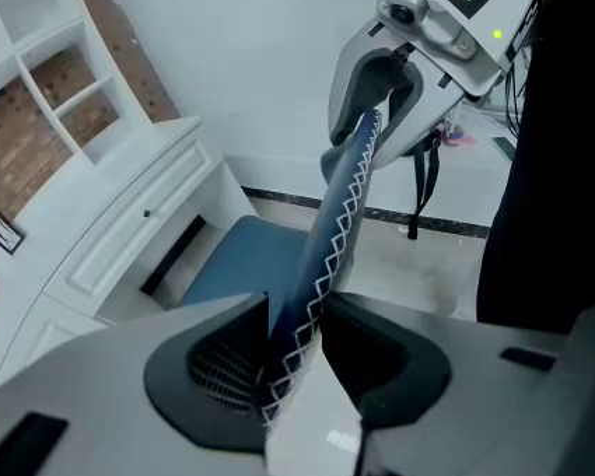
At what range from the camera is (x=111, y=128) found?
0.664m

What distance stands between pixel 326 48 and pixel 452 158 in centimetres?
58.5

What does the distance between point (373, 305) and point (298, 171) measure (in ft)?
3.283

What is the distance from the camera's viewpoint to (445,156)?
0.645 meters

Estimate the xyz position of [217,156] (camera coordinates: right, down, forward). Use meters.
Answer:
(-0.263, -0.260, 0.623)

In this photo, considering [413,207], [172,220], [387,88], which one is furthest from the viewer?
[172,220]

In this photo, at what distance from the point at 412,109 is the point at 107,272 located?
66.1 cm

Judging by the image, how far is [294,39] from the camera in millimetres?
475

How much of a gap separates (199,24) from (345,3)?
1.920ft

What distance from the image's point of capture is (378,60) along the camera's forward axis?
0.410 ft

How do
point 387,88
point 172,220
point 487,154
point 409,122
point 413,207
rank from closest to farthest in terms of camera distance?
point 409,122 < point 387,88 < point 487,154 < point 413,207 < point 172,220

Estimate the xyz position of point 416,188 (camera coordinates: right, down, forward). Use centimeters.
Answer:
(47.5, -18.2, 75.9)

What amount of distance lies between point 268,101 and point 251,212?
47.8 centimetres

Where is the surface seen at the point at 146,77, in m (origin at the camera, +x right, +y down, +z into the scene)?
(-0.820, -0.812, 0.759)

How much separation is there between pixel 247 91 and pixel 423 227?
3.330 ft

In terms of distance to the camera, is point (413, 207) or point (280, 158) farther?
point (280, 158)

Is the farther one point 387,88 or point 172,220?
point 172,220

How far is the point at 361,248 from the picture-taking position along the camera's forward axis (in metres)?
1.007

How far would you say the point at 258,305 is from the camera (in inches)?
3.64

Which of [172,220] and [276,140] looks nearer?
[276,140]

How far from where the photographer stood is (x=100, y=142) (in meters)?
0.648

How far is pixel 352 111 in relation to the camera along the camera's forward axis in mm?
160

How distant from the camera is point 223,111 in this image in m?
0.873
